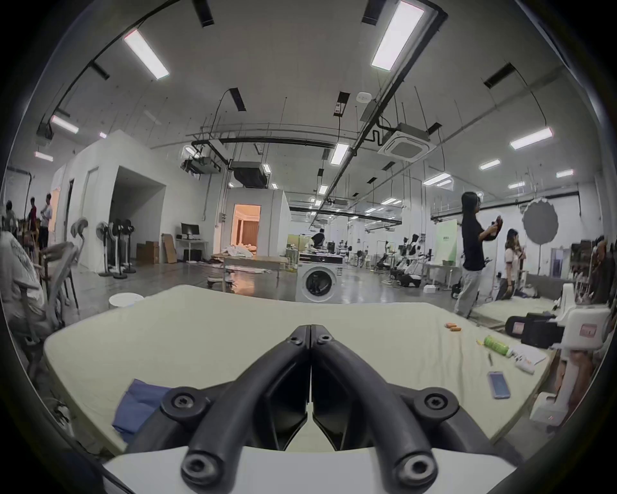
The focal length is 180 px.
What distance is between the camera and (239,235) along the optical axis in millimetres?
7458

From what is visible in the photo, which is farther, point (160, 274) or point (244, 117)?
point (244, 117)

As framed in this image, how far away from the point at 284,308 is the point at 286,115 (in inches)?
257.53

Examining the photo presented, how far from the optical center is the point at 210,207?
20.714ft

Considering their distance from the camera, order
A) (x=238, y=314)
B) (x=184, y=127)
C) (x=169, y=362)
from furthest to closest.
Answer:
(x=184, y=127), (x=238, y=314), (x=169, y=362)

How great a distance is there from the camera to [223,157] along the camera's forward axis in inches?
191.53

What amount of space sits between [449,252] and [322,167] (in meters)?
7.20

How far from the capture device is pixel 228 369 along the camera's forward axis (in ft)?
1.44

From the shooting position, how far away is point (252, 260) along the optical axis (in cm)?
223.9

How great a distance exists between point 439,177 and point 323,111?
4310 mm

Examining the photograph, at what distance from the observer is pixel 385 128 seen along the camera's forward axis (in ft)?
10.03

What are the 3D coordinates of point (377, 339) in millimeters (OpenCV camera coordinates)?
(310, 420, 723)

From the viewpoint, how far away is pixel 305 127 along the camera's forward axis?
585.2 centimetres

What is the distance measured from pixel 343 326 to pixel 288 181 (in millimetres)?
9351

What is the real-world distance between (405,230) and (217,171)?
26.326 feet

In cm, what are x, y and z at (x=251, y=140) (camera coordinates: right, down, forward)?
(-164.0, -304.9, 443.7)

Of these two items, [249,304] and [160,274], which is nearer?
[249,304]

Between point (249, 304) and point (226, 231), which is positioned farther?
point (226, 231)

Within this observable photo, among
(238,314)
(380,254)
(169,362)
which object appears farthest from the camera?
(380,254)

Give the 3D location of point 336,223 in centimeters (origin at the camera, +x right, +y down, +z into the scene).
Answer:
(137.9, -117.7, 893.2)

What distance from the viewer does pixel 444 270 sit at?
4949mm

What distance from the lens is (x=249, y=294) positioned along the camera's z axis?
3157mm

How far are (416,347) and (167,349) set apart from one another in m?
0.97
